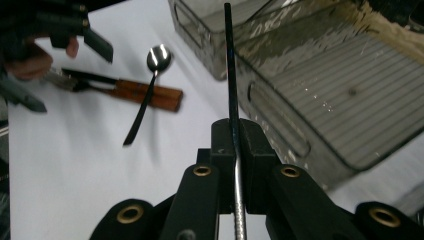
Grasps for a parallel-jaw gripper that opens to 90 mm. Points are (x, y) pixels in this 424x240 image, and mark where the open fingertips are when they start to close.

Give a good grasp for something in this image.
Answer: [[105, 107], [144, 76]]

